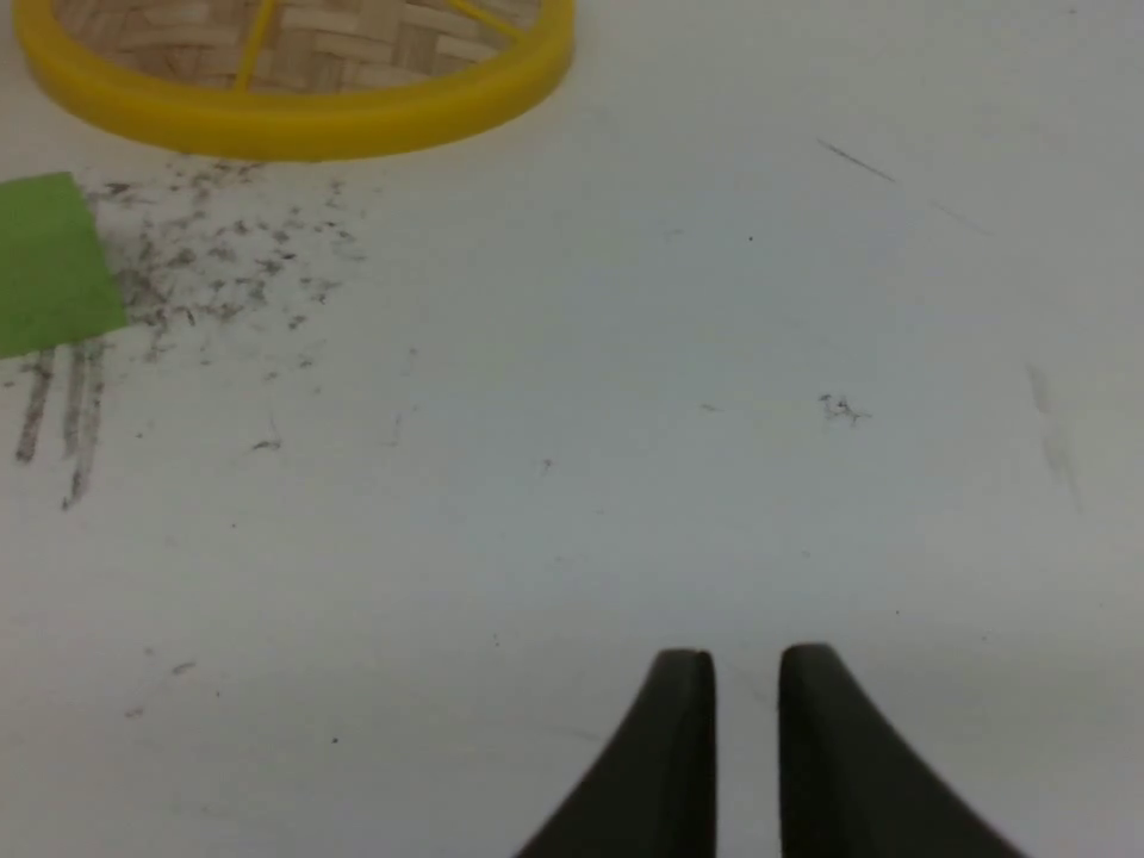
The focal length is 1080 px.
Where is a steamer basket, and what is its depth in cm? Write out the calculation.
Location: (240, 79)
Edges: (39, 79), (559, 79)
Apparent size = 559 - 39 = 520 px
True size ≈ 18.7 cm
Distance from the camera = focal length · true size / apparent size = 1080 · 18.7 / 520 = 38.8 cm
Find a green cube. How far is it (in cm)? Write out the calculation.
Location: (23, 240)
Edges: (4, 182), (58, 345)
Apparent size = √((58 - 4)² + (345 - 182)²) = 172 px
True size ≈ 4.7 cm
Distance from the camera = focal length · true size / apparent size = 1080 · 4.7 / 172 = 29.5 cm
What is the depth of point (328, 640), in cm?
24.4
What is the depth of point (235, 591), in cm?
25.2
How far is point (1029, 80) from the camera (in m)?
0.486
